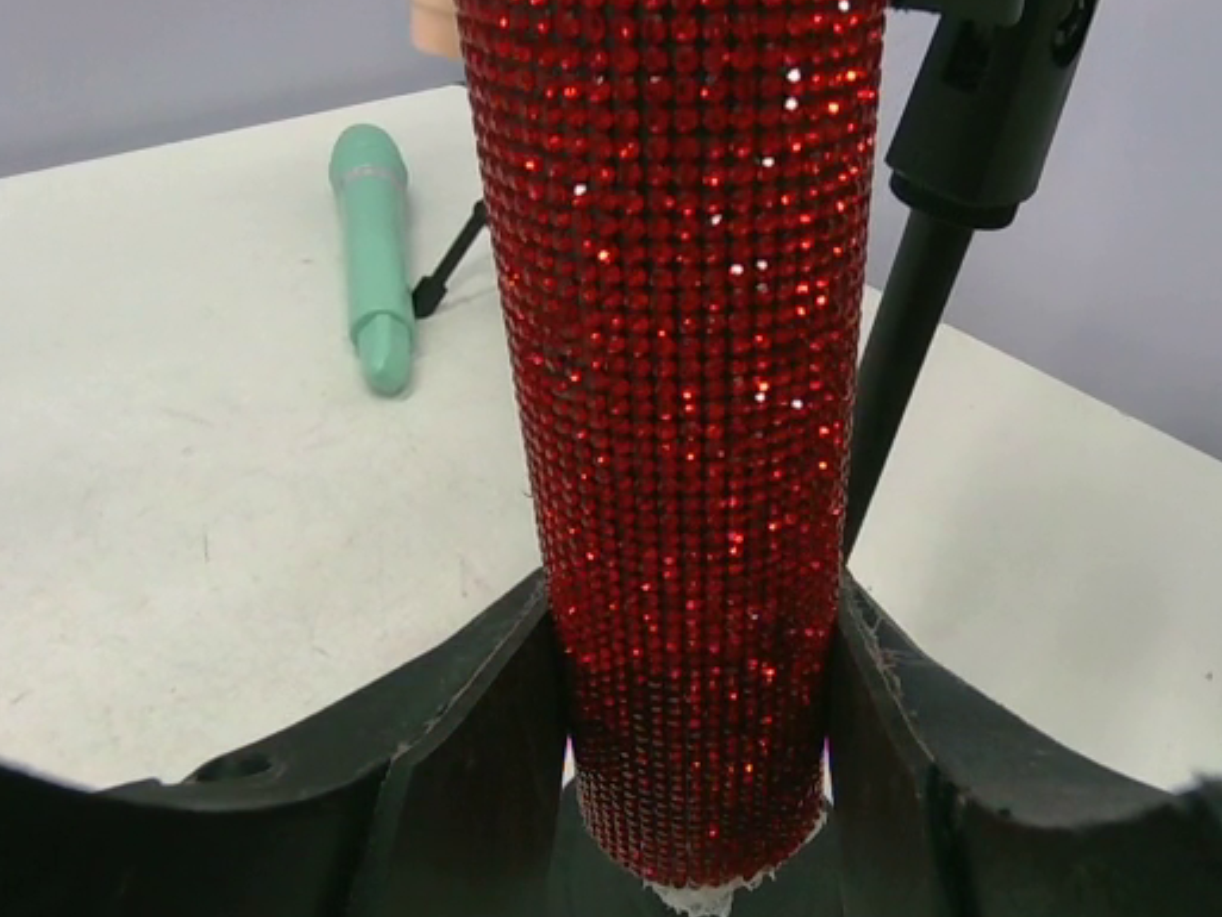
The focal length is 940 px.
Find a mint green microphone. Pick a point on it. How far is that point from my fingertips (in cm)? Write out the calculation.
Where the fingertips would meet: at (697, 595), depth ≈ 14.9 cm
Mint green microphone: at (370, 177), depth ≈ 54.8 cm
Ahead = object depth - fingertip depth = 54.8 - 14.9 = 39.9 cm
Right of the fingertips ≈ -20.6 cm
Down from the fingertips ≈ -19.9 cm
Distance = sqrt(ahead^2 + right^2 + down^2) = sqrt(39.9^2 + (-20.6)^2 + (-19.9)^2) = 49.1 cm
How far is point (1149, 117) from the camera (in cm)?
56.2
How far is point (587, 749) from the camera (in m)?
0.125
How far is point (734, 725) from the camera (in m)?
0.114
